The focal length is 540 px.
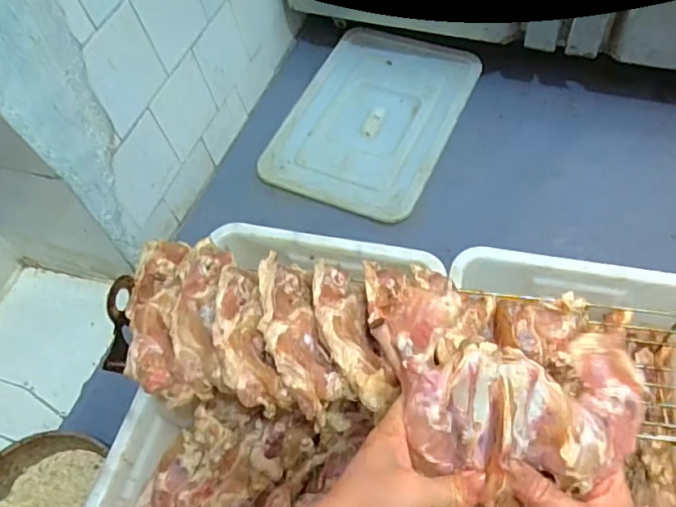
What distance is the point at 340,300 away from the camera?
0.567 m

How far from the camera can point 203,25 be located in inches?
38.53

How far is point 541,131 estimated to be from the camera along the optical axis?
1061 mm

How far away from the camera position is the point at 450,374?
0.380 m

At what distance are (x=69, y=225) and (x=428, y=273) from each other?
742 mm

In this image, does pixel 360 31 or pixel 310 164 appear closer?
pixel 310 164

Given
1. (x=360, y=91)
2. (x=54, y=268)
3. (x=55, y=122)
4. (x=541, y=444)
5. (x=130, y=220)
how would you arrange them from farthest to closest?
(x=360, y=91) > (x=54, y=268) > (x=130, y=220) > (x=55, y=122) > (x=541, y=444)

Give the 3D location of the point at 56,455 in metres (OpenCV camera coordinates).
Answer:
(-0.423, 0.305, 0.844)

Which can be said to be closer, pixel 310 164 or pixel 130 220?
pixel 130 220

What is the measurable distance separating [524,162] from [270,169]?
1.646 feet

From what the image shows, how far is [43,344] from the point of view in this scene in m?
0.983

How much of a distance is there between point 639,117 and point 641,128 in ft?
0.097

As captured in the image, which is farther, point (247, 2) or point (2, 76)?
point (247, 2)

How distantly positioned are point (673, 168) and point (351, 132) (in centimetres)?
63.4

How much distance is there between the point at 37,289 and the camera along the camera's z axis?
3.418ft

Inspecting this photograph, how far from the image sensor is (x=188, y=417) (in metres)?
0.707

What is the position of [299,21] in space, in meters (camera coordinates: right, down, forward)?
(-0.090, -0.544, 1.276)

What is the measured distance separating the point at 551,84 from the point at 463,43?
212mm

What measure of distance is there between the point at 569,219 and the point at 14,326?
3.360ft

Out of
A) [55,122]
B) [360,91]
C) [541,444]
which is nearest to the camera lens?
[541,444]

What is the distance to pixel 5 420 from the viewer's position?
93.0 cm

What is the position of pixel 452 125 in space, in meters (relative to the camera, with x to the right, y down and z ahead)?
(0.235, -0.263, 1.091)

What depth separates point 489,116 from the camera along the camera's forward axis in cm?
108.6
